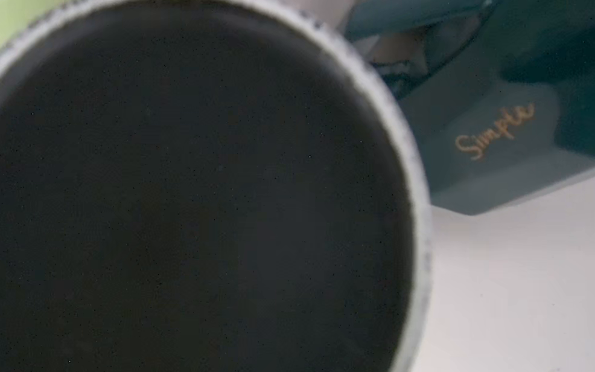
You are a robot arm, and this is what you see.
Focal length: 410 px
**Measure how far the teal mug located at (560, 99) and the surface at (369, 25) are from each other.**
67mm

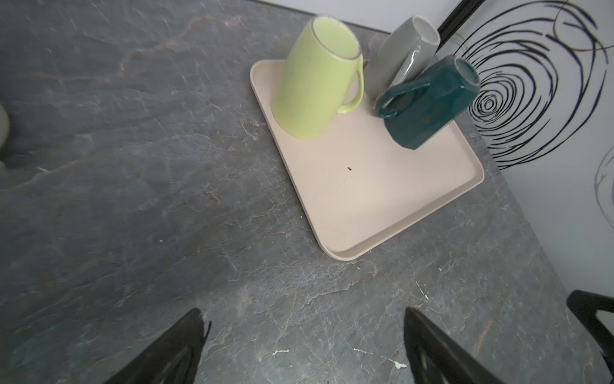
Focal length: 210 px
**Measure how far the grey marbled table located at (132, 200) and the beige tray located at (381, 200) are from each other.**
284mm

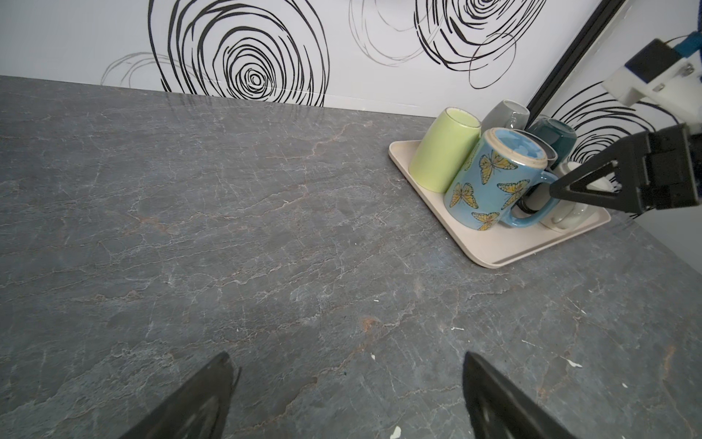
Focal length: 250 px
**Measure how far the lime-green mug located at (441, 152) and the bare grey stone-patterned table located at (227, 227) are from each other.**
315mm

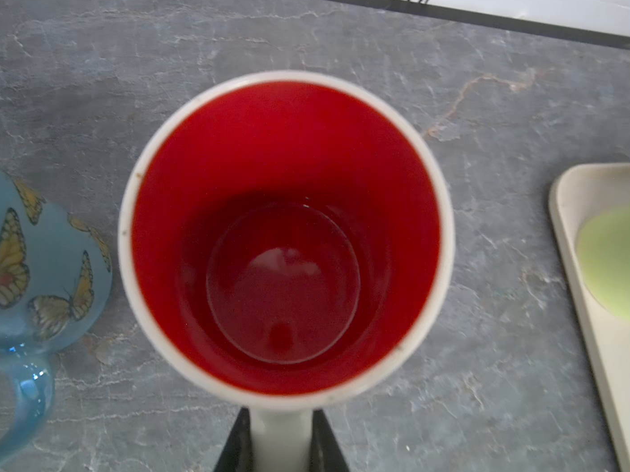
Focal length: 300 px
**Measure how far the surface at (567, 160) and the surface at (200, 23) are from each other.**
333mm

